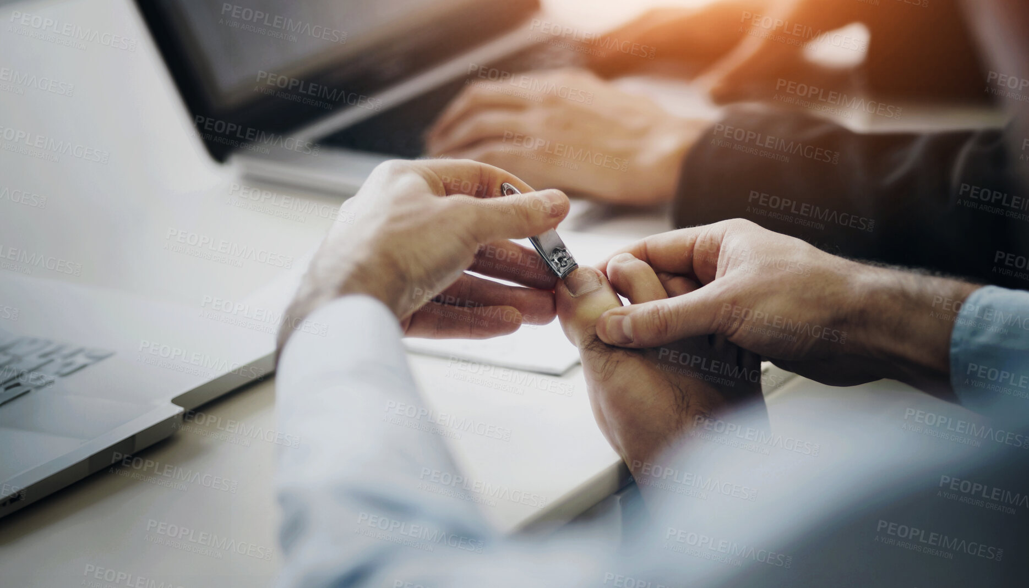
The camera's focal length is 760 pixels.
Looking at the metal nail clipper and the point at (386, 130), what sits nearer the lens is the metal nail clipper.
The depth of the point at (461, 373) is 331 mm.
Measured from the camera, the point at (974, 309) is 313 mm away.
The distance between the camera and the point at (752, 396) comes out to 324 mm.
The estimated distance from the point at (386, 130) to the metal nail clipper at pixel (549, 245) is 202 mm.
